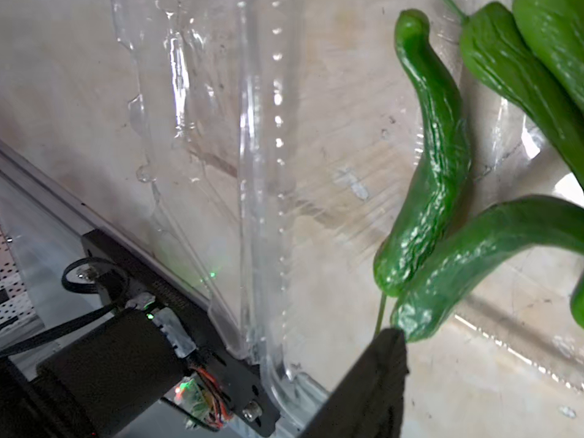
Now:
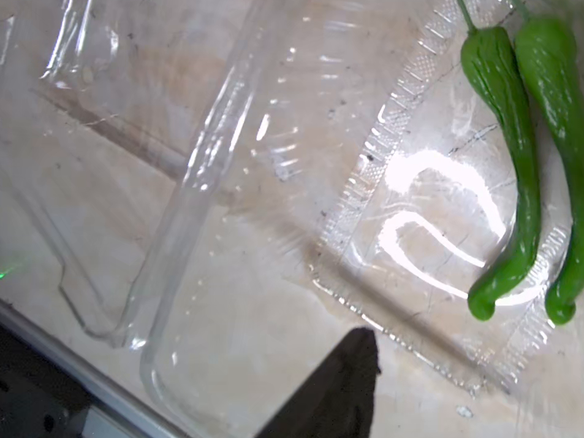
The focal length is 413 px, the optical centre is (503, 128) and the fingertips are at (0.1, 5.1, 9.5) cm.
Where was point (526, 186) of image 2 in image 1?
out of view
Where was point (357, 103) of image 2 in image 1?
[408, 118]
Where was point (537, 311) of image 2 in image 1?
out of view
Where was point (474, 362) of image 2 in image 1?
[572, 360]
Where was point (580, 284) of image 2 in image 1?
out of view
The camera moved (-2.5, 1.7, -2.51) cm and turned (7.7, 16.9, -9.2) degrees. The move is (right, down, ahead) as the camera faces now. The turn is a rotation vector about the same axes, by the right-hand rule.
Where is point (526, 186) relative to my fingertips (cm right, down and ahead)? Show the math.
Match in image 1: out of view, so can't triangulate
Depth: about 14.6 cm
Right of the camera: about 0.8 cm
Down from the camera: about 1.9 cm
Offset = (right, down, depth) - fingertips = (0.8, 1.9, 14.6) - (0.1, 5.1, 9.5) = (0.7, -3.2, 5.1) cm
Between the fingers? no
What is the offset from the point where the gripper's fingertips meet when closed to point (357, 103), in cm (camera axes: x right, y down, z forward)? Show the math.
Match in image 1: (408, 118)
Lens distortion: small
With the camera's turn undone = (408, 118) rotated by (-7.7, -16.9, 9.2) degrees = (264, 148)
Shift in x = 264 - 357 = -93 px
Pixels from centre = 264 - 503 = -239 px
Depth = (focal length * move right - pixels from centre * move ahead) / shift = (413 * (-2.5) - (-239) * (-2.51)) / (-93) = (-1032.5 - 599.89) / (-93) = -1632.39 / (-93) = 17.6 cm
Right of the camera = (x - centre x) * depth / focal length = (357 - 503) * 17.6 / 413 = -6.2 cm
Down from the camera = (y - centre y) * depth / focal length = (103 - 128) * 17.6 / 413 = -1.1 cm
Offset = (right, down, depth) - fingertips = (-6.2, -1.1, 17.6) - (0.1, 5.1, 9.5) = (-6.3, -6.2, 8.1) cm
Between the fingers? no
